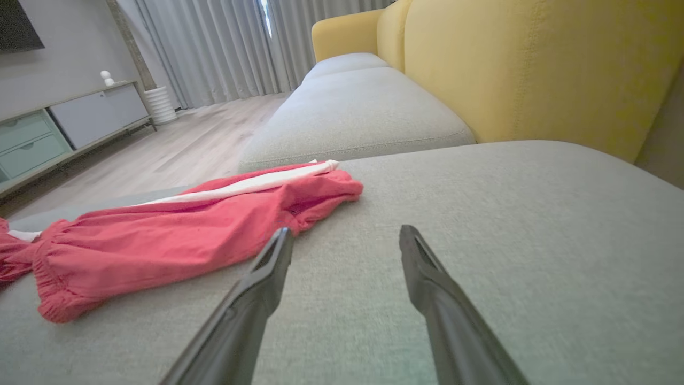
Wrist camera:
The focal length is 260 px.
how far away is pixel (x=605, y=179) from the camera in this shot
In cm, please.
28.4 cm.
Estimate depth: pixel (x=422, y=148). In cm, please.
56.1 cm.
How far off is pixel (x=458, y=226) from whoever took this picture? In cm, please.
23.9 cm.
Guess how far pixel (x=168, y=18) is from the lens. In cm, please.
297.9 cm.
the depth at pixel (x=587, y=59)? In cm, please.
41.6 cm.
In terms of depth, which comes first from the camera: pixel (x=302, y=62) or pixel (x=604, y=307)?
Pixel (x=604, y=307).
